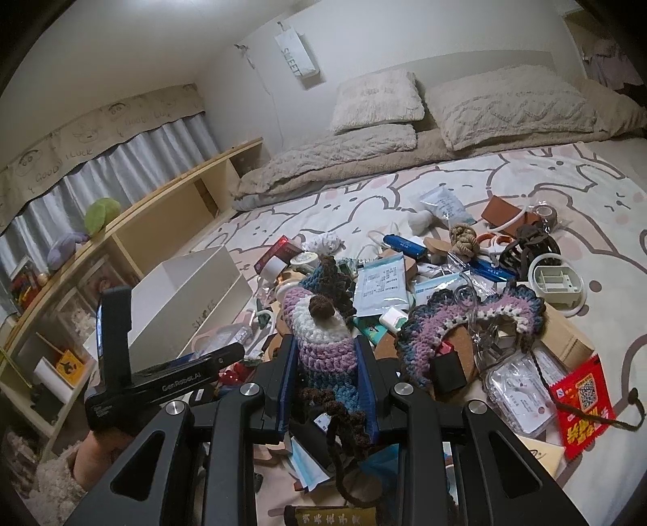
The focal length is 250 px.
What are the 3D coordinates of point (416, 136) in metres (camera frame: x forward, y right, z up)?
(0.743, 0.320, 0.505)

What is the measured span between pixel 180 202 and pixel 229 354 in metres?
1.20

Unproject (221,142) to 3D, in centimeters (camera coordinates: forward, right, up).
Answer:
(138.3, -69.6, 90.7)

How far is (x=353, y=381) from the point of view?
4.05 inches

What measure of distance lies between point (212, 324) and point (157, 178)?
1.10m

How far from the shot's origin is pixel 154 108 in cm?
90.9

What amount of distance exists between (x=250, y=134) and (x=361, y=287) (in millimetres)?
1429

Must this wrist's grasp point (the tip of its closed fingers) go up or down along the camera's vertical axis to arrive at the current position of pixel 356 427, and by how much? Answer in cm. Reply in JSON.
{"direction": "down", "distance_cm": 2.6}

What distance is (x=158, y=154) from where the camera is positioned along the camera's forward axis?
1009 mm

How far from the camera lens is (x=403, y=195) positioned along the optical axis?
55.2 centimetres

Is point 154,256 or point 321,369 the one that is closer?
point 321,369

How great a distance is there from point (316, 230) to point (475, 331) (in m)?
0.48

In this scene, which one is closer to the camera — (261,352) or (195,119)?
(261,352)

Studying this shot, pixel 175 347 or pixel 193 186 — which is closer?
pixel 175 347

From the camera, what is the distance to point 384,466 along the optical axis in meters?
0.13

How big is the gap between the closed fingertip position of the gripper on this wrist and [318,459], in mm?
103

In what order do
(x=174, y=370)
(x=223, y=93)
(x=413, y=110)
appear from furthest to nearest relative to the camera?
(x=223, y=93) → (x=413, y=110) → (x=174, y=370)

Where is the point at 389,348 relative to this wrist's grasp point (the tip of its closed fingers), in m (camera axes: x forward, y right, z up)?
(0.095, 0.058, -0.029)

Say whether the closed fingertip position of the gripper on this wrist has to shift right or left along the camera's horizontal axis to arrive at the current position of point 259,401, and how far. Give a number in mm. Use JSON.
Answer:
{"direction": "left", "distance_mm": 23}

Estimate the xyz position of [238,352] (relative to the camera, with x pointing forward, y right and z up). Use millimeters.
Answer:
(233, -88, -74)

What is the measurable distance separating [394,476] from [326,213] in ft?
2.11

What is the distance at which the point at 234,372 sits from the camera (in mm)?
304

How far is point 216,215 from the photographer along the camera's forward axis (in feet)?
4.25

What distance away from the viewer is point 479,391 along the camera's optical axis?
16.8 cm

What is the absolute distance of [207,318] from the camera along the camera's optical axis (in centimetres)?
38.0

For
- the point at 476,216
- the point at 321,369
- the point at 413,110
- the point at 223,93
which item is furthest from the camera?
the point at 223,93

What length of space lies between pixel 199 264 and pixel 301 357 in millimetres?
471
